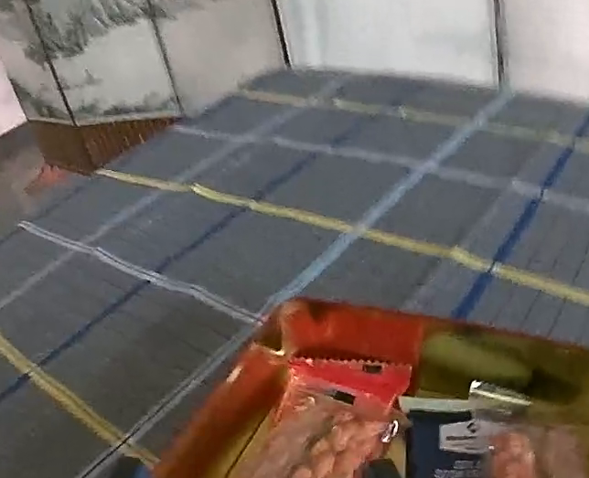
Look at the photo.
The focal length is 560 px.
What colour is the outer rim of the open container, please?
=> The rim is a reddish-orange colour.
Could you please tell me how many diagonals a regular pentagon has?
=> A regular pentagon has five diagonals.
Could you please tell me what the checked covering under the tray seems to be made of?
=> Woven fabric
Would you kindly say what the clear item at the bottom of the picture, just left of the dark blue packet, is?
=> A clear packet of nuts
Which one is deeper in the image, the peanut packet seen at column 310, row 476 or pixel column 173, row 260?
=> That's pixel column 173, row 260.
